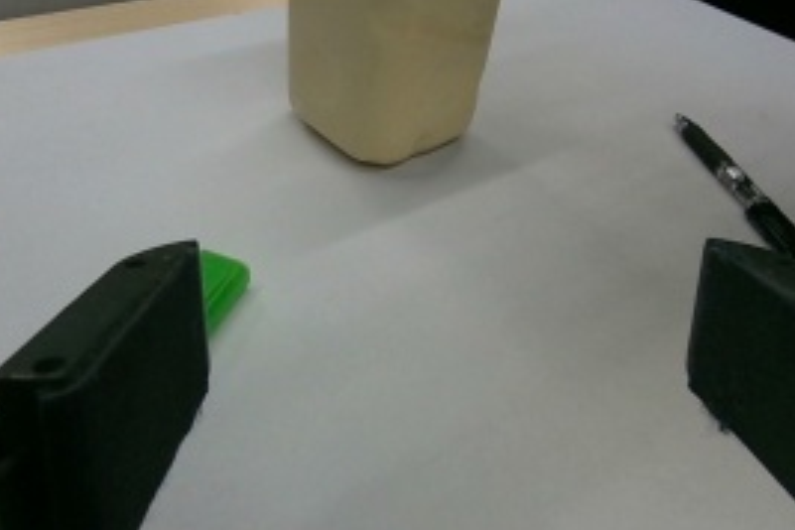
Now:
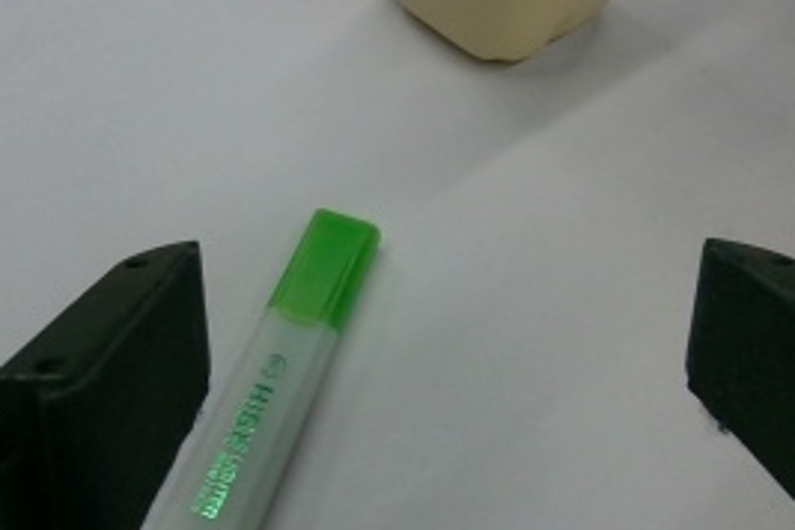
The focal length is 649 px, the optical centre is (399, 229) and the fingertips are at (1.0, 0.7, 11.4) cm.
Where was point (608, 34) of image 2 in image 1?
[465, 154]
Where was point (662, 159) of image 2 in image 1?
[499, 243]
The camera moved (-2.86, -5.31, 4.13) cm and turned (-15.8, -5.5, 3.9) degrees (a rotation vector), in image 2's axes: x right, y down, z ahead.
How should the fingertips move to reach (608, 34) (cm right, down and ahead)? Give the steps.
Match in image 1: (465, 154)
Lens distortion: small
Without the rotation = (465, 154) rotated by (15.8, 5.5, -3.9) degrees = (524, -48)
Parallax in x = 524 - 608 = -84 px
Pixels from centre = 524 - 399 = 125 px
Depth = (focal length * move right - pixels from centre * move ahead) / parallax = (649 * (-2.86) - 125 * 4.13) / (-84) = (-1856.14 - 516.25) / (-84) = -2372.39 / (-84) = 28.2 cm
Right of the camera = (x - centre x) * depth / focal length = (608 - 399) * 28.2 / 649 = 9.1 cm
Down from the camera = (y - centre y) * depth / focal length = (34 - 229) * 28.2 / 649 = -8.5 cm
Offset = (right, down, depth) - fingertips = (9.1, -8.5, 28.2) - (1.0, 0.7, 11.4) = (8.1, -9.2, 16.8) cm
Between the fingers? no
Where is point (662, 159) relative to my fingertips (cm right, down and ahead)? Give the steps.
Match in image 1: (499, 243)
Lens distortion: small
Without the rotation = (499, 243) rotated by (15.8, 5.5, -3.9) degrees = (563, 49)
Parallax in y = 49 - 159 = -110 px
Pixels from centre = 49 - 229 = -180 px
Depth = (focal length * move down - pixels from centre * move ahead) / parallax = (649 * (-5.31) - (-180) * 4.13) / (-110) = (-3446.19 - (-743.4)) / (-110) = -2702.79 / (-110) = 24.6 cm
Right of the camera = (x - centre x) * depth / focal length = (662 - 399) * 24.6 / 649 = 10.0 cm
Down from the camera = (y - centre y) * depth / focal length = (159 - 229) * 24.6 / 649 = -2.7 cm
Offset = (right, down, depth) - fingertips = (10.0, -2.7, 24.6) - (1.0, 0.7, 11.4) = (9.0, -3.4, 13.2) cm
Between the fingers? no
